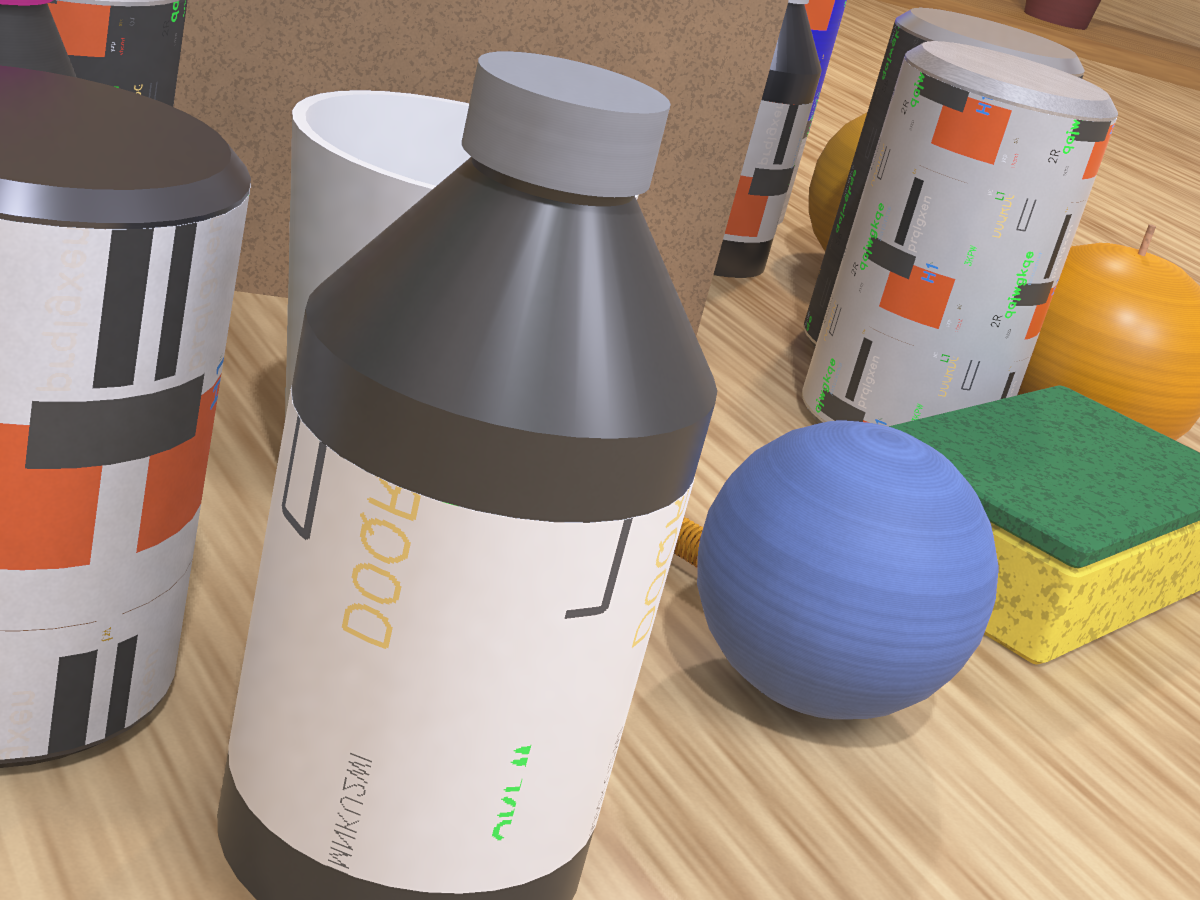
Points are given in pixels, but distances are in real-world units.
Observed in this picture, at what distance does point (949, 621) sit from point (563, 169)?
0.506 ft

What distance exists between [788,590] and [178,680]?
126 mm

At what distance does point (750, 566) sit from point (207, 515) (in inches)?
5.28

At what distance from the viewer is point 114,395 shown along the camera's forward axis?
282mm

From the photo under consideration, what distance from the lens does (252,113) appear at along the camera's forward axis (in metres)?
0.520

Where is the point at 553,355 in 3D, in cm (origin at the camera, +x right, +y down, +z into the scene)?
(-0.7, -1.4, 25.2)

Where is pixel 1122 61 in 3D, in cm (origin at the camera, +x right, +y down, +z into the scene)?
(45.2, -33.6, 149.0)

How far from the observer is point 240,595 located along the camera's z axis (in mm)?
381

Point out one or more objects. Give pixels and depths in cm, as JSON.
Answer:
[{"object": "ball", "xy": [847, 570], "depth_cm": 35.4}, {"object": "sponge", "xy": [1074, 514], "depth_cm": 44.3}]

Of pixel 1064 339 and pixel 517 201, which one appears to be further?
pixel 1064 339

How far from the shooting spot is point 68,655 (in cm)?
30.1

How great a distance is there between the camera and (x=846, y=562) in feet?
1.161

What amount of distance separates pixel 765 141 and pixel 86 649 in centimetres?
41.5

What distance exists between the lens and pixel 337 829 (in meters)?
0.280

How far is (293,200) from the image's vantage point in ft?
1.303

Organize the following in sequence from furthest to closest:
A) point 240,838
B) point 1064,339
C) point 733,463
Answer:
point 1064,339
point 733,463
point 240,838

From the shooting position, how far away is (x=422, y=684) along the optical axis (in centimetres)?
26.6

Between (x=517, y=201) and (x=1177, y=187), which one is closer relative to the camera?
(x=517, y=201)
